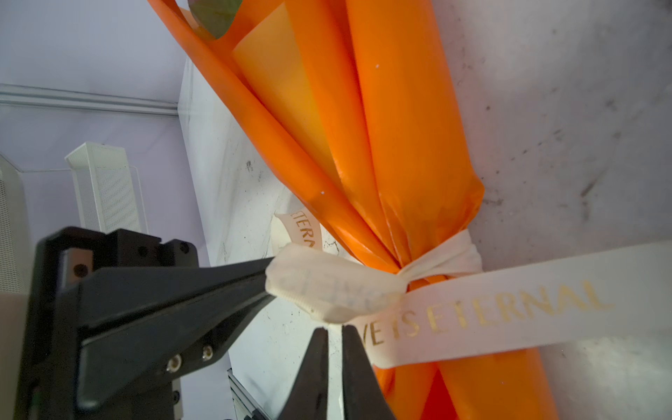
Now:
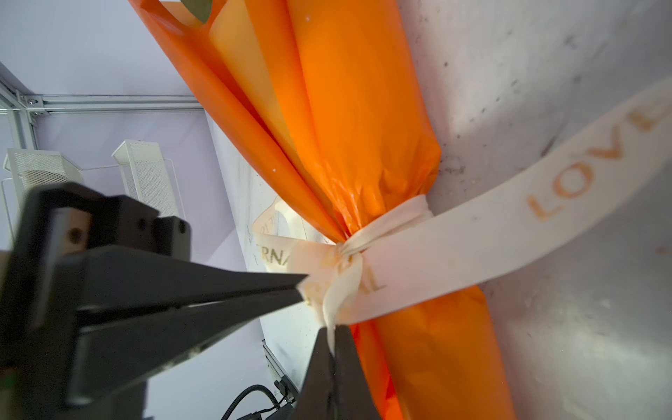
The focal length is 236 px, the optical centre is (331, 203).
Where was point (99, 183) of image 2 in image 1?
[43, 189]
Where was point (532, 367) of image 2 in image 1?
[565, 386]
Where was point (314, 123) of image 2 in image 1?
[370, 149]
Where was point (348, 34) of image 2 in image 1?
[414, 72]
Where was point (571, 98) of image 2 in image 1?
[611, 150]
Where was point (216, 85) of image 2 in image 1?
[247, 100]
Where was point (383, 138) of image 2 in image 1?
[443, 170]
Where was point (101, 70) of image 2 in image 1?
[62, 64]
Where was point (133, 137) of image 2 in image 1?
[92, 139]
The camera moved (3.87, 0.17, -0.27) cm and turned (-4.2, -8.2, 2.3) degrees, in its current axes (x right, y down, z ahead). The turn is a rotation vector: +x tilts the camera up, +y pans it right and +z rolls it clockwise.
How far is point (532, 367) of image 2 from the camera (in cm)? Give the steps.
Same point in image 1: (565, 386)
Lens distortion: small, but non-square pixels can throw off triangulation
Depth ≈ 9.7 cm
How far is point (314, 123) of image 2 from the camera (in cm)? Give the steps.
Same point in image 1: (370, 149)
Lens distortion: small
Corrected for the turn = (370, 149) rotated by (4.2, 8.2, -2.3) degrees = (404, 126)
Disparity in x = 404 - 314 = 90 px
Pixels from centre = 404 - 331 = 73 px
Depth = (focal length · move right - pixels from centre · move ahead) / disparity = (236 · 3.87 - 73 · (-0.27)) / 90 = (913.32 - (-19.71)) / 90 = 933.03 / 90 = 10.4 cm
